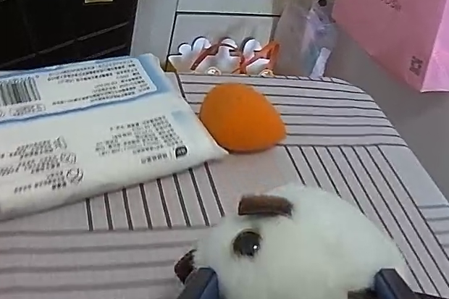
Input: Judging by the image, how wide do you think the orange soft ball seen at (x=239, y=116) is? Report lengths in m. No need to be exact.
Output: About 0.04 m
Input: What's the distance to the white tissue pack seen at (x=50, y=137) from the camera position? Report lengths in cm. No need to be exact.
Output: About 25 cm
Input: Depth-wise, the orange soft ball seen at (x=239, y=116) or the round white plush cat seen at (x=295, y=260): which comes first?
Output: The round white plush cat
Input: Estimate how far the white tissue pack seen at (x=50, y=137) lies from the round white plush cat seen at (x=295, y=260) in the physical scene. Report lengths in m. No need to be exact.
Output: About 0.16 m
